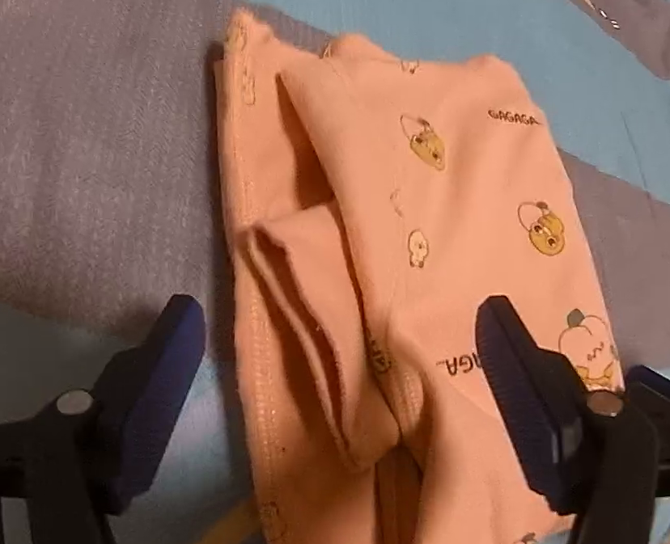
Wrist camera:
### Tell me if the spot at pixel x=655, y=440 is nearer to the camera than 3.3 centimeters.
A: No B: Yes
A

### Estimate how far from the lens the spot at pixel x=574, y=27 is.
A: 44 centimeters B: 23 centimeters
A

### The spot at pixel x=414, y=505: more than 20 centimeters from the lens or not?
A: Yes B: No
B

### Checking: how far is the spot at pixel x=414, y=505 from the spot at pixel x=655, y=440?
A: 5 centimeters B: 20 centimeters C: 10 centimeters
C

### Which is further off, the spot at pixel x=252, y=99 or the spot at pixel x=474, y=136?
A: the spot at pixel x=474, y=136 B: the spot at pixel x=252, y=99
A

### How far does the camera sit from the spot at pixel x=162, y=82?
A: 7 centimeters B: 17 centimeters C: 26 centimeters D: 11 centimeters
B

